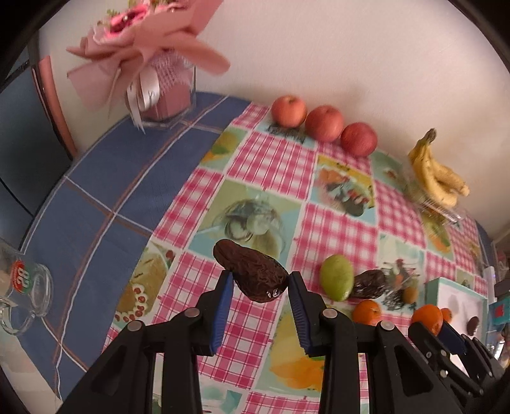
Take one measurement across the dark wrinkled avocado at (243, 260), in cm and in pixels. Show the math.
True span ≈ 5.7 cm
Edge pixels: (222, 239), (279, 296)
Span in pixels = √((279 − 222)² + (296 − 239)²) = 81 px
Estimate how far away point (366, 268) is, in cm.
23.3
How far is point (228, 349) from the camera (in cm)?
17.0
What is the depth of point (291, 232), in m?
0.25
